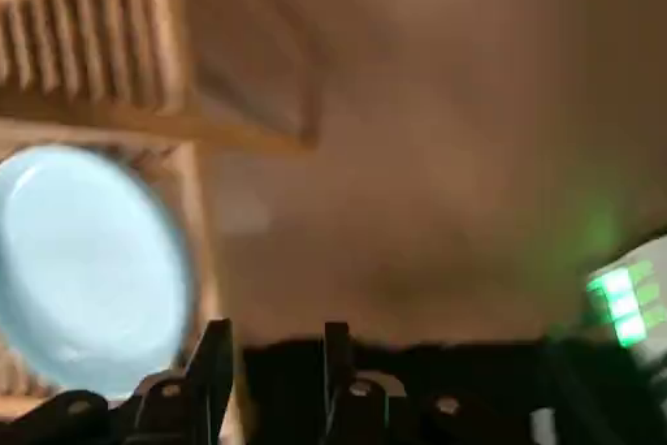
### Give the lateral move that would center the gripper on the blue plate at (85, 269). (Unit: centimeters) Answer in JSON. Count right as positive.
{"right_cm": -15.8}

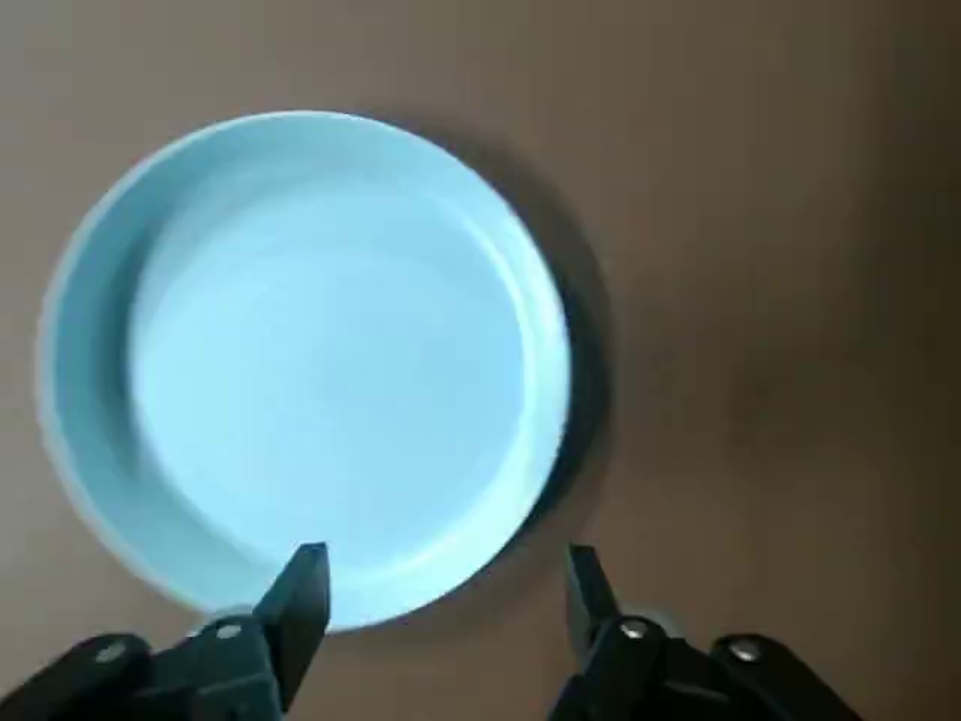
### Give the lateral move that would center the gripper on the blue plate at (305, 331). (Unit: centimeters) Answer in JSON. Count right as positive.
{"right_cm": -5.8}

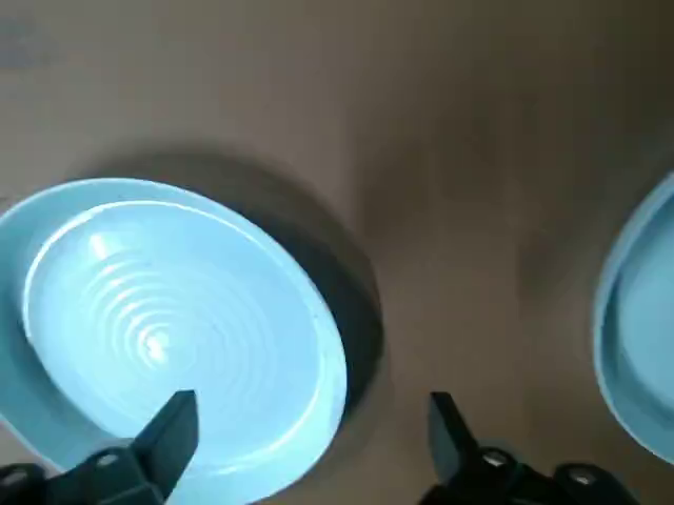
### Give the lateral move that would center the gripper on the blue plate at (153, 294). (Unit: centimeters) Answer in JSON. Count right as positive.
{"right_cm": -8.2}

